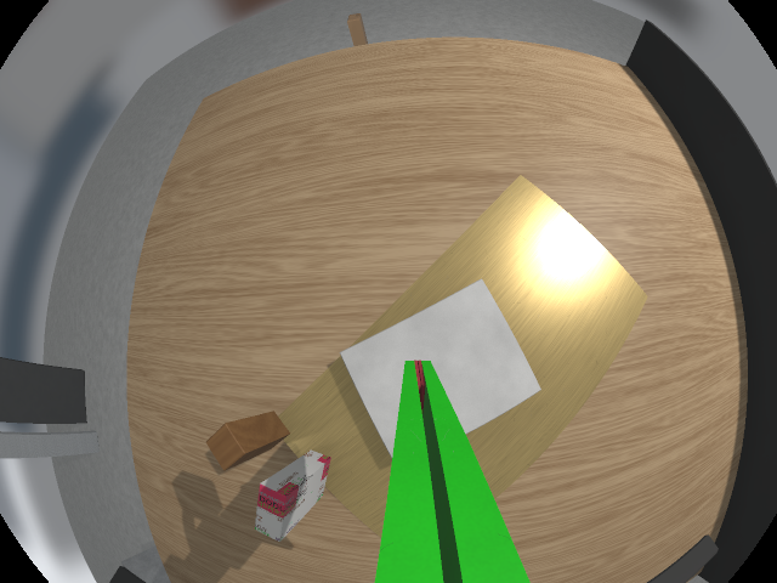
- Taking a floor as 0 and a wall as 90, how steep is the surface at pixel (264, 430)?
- ~90 deg
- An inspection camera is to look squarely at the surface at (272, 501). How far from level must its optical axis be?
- ~90 deg
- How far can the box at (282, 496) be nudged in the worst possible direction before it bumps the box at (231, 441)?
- ~0.026 m
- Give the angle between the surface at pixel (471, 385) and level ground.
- ~0 deg
